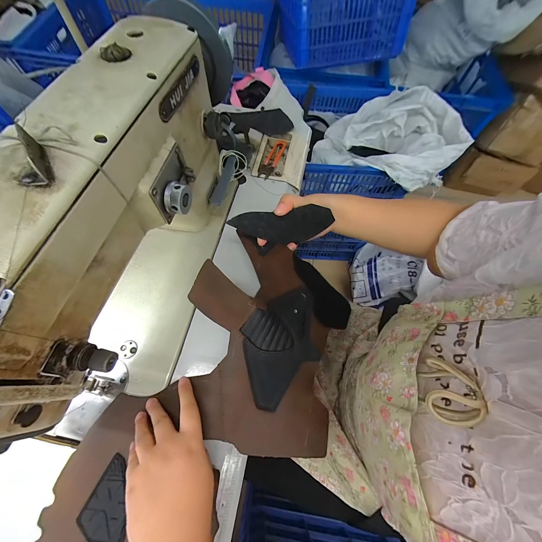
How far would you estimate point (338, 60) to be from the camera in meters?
0.983

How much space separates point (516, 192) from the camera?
1.292 meters

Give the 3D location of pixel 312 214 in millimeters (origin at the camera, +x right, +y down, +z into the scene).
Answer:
(60, -82, 346)

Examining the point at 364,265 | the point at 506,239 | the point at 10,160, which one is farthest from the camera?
the point at 364,265

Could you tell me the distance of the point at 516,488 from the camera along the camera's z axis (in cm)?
14.9

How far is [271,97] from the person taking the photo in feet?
2.203

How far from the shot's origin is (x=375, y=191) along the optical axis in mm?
781

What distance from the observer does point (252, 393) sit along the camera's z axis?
1.014 feet

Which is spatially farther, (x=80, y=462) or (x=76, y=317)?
(x=80, y=462)

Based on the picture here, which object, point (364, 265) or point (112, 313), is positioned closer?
point (112, 313)

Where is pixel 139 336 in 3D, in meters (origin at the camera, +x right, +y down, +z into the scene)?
(-0.195, 0.096, 0.354)

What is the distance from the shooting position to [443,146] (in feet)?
2.203

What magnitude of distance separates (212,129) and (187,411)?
37.5cm

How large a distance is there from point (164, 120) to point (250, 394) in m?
0.338

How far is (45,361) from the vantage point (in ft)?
0.639

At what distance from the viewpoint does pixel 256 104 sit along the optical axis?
27.67 inches

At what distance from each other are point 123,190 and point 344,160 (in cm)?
66.7

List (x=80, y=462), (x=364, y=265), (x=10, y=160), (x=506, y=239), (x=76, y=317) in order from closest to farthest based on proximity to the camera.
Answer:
1. (x=10, y=160)
2. (x=76, y=317)
3. (x=506, y=239)
4. (x=80, y=462)
5. (x=364, y=265)

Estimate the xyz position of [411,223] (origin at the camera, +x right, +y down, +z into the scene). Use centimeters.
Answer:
(21.6, -7.4, 37.0)

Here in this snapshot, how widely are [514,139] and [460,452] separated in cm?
150.4

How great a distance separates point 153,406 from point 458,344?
343mm

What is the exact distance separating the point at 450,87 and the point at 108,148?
1.898 m
